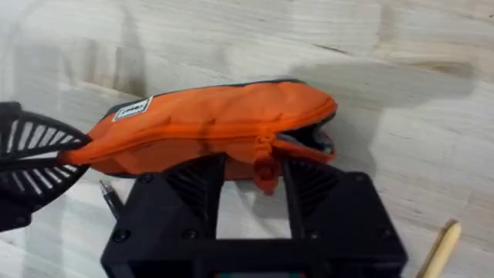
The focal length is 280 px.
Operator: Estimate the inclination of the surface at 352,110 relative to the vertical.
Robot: 90 degrees
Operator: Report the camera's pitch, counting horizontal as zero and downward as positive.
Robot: 76 degrees
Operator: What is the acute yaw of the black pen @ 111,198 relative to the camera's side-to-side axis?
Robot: 57 degrees
